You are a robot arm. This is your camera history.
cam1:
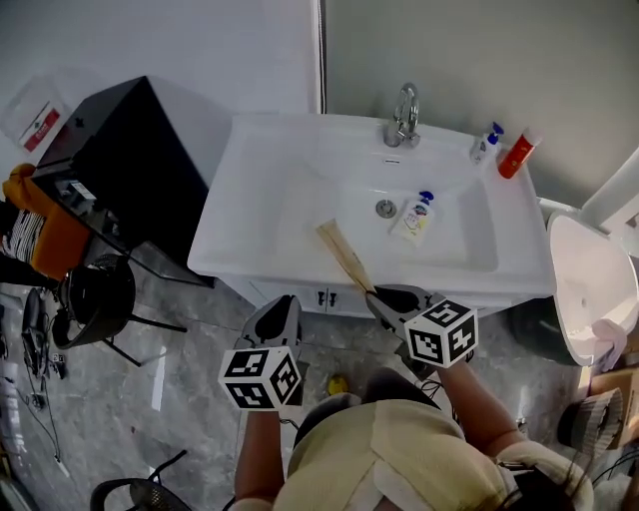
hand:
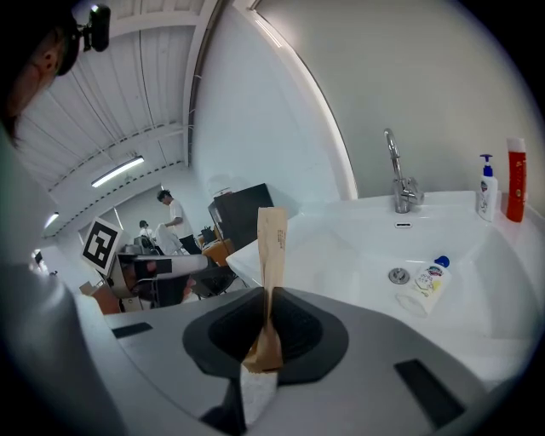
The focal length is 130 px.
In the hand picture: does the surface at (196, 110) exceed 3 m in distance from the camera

no

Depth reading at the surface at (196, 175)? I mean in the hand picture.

approximately 3.04 m

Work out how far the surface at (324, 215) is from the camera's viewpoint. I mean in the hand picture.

approximately 0.59 m

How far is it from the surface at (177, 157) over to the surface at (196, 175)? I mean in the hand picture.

approximately 0.73 m

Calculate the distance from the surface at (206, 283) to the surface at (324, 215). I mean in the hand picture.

approximately 0.97 m

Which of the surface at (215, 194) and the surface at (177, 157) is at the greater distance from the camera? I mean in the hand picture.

the surface at (177, 157)

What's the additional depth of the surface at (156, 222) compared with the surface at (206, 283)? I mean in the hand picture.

approximately 2.03 m

